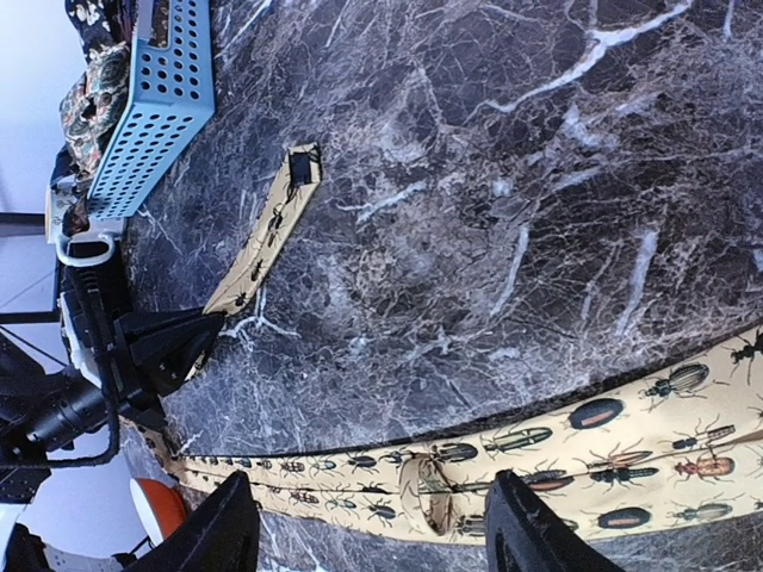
forward fingertip travel left to the blue basket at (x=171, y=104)	25 centimetres
gripper lateral delta to the blue basket	16 centimetres to the left
the blue basket above/below tool axis (wrist cam)	10 centimetres up
